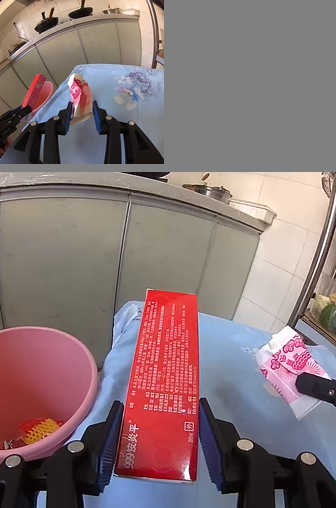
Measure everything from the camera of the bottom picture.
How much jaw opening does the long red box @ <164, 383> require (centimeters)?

3.9cm

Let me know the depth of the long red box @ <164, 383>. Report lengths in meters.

0.120m

